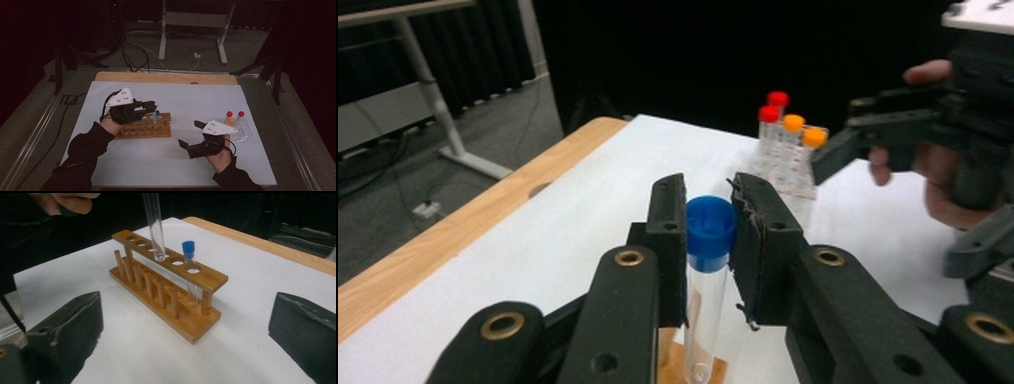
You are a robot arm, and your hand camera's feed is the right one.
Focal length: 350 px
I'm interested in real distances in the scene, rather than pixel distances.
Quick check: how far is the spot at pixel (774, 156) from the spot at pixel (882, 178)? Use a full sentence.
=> The real-world distance between the spot at pixel (774, 156) and the spot at pixel (882, 178) is approximately 16.4 centimeters.
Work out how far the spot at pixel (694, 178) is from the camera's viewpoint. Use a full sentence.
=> The camera is separated from the spot at pixel (694, 178) by 49.7 centimeters.
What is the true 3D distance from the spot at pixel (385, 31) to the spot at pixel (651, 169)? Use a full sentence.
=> From the spot at pixel (385, 31) to the spot at pixel (651, 169) it is 190.4 centimeters.
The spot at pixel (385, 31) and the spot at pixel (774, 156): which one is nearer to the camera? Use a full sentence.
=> In the comparison between the spot at pixel (385, 31) and the spot at pixel (774, 156), the closer to the camera is the spot at pixel (774, 156).
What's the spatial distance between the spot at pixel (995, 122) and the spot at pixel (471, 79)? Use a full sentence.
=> A string stretched from the spot at pixel (995, 122) to the spot at pixel (471, 79) would measure 253.4 centimeters.
